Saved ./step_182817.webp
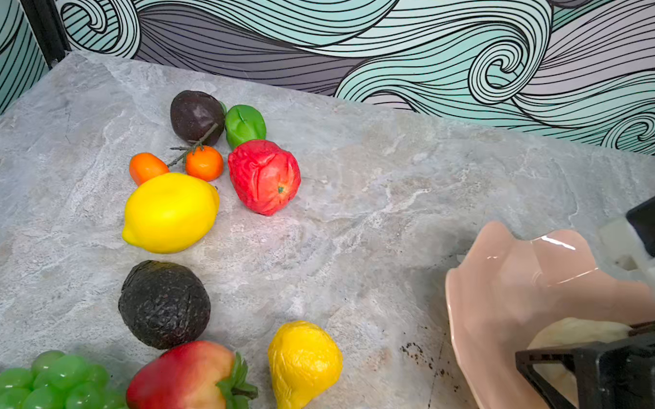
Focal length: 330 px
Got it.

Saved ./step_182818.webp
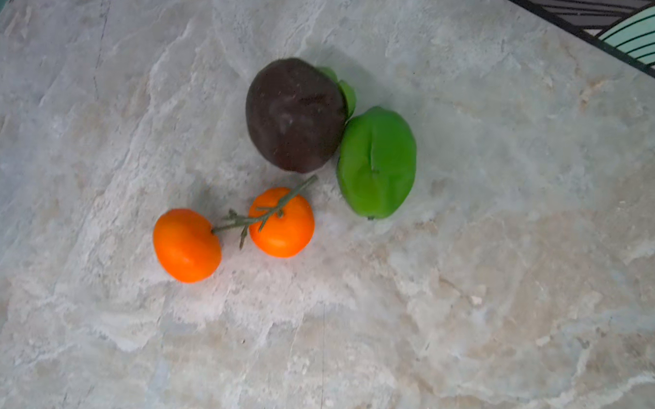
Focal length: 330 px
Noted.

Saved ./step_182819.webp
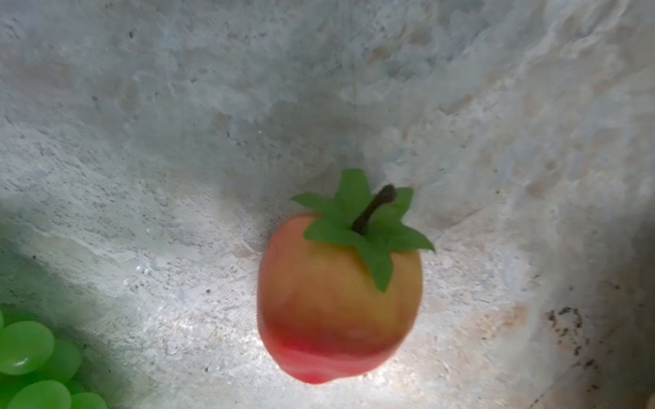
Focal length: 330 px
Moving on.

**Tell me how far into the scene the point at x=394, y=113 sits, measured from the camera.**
0.137 m.

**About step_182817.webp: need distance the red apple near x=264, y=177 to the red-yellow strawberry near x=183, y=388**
0.191 m.

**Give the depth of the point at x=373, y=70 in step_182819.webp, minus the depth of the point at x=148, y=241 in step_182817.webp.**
-0.140 m.

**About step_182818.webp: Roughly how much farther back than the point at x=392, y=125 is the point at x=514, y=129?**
0.056 m.

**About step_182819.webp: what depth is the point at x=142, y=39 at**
0.125 m.

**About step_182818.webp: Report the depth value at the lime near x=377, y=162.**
0.194 m.

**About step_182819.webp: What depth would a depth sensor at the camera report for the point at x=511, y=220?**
0.148 m.

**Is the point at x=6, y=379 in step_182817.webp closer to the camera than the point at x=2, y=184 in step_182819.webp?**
No.

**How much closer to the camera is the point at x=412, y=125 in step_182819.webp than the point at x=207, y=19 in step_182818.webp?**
0.119 m.

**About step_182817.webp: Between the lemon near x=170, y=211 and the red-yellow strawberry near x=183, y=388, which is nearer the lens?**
The red-yellow strawberry.

